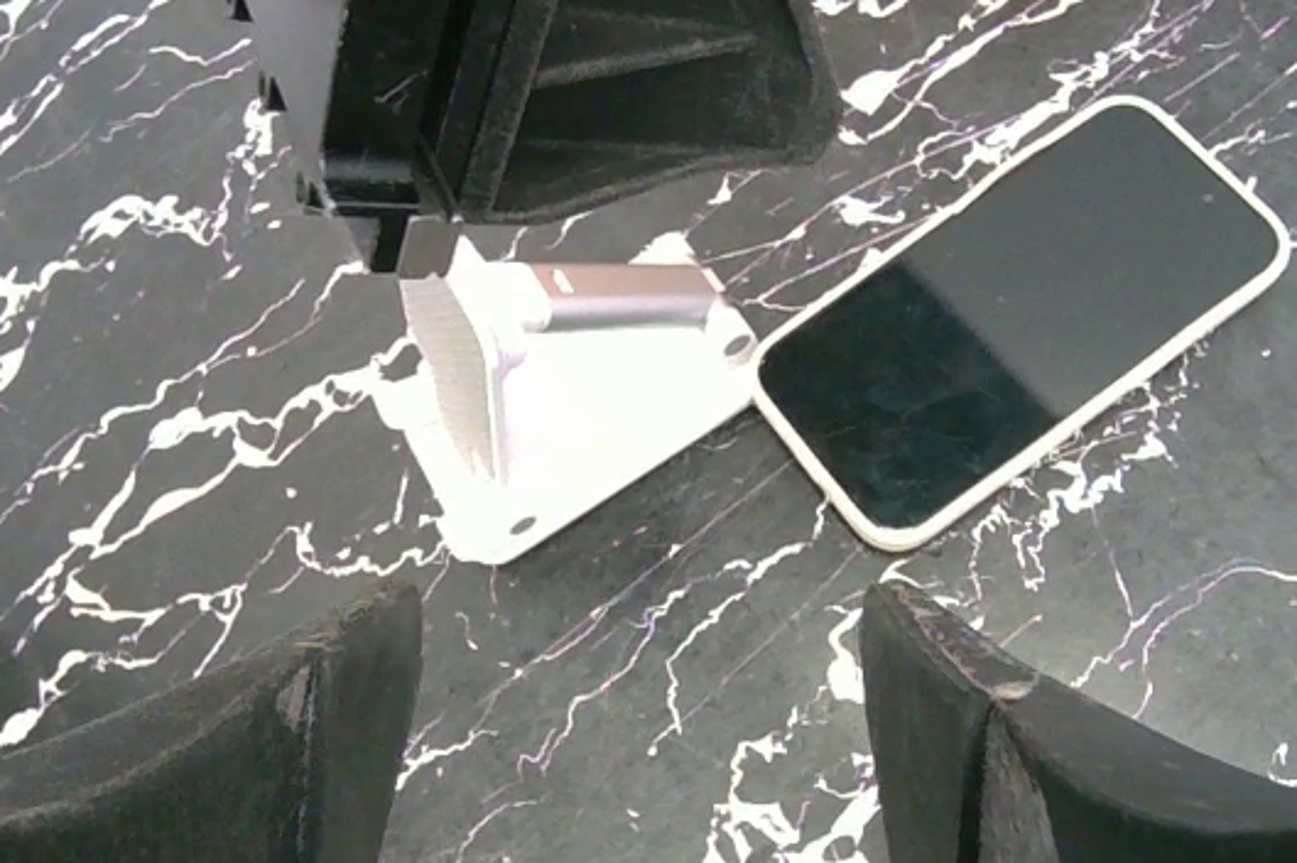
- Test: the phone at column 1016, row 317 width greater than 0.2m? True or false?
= False
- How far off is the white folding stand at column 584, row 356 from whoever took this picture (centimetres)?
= 33.9
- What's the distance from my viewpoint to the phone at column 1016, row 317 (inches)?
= 12.3
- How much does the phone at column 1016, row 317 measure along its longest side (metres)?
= 0.160
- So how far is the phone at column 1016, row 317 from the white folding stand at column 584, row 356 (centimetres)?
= 13.3
